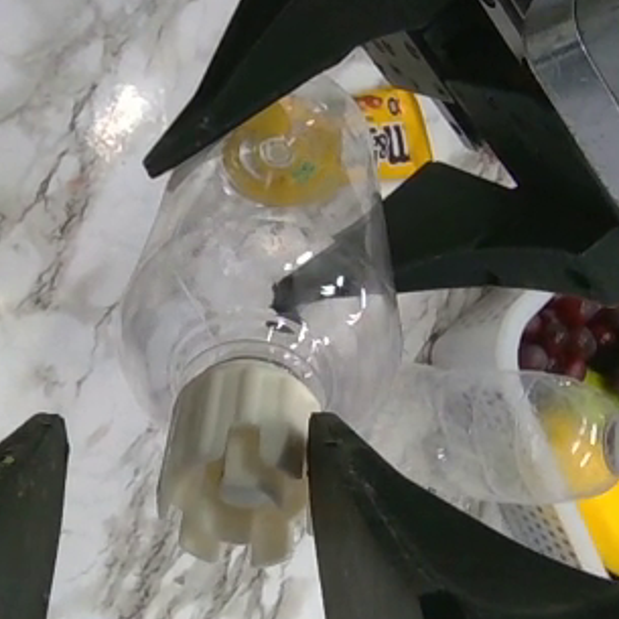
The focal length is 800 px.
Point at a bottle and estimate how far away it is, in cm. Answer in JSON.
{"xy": [258, 305], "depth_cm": 18.0}
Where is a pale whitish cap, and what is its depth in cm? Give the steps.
Pixel: (232, 477)
Edge pixels: (226, 543), (250, 360)
Span in the image = √((250 - 226)² + (543 - 360)²) = 185 px
Actual span ≈ 3.7 cm
Depth = focal length · actual span / span in the image = 800 · 3.7 / 185 = 16.0 cm
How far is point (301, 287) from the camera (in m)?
0.183
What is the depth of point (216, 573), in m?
0.469
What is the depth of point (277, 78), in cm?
21.0
